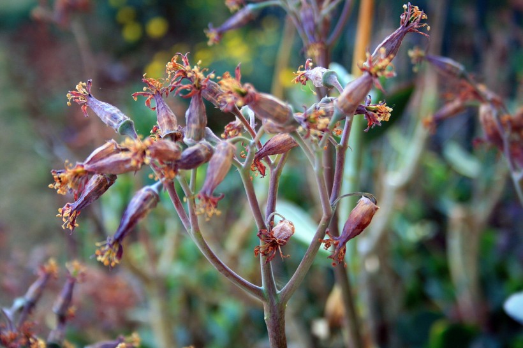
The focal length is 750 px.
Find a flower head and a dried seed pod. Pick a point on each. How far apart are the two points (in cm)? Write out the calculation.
Flower head: pixel (351, 228), depth ≈ 25.6 cm
Dried seed pod: pixel (127, 225), depth ≈ 24.6 cm
Gap across the image ≈ 7.5 cm
Depth gap = 25.6 − 24.6 = 1.0 cm
Distance = √(gap across the image² + depth gap²) = √(7.5² + 1.0²) = 7.6 cm
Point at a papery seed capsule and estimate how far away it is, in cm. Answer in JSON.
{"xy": [196, 118], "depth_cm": 24.5}
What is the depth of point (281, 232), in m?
0.254
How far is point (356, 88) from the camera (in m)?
0.240
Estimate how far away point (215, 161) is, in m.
0.240
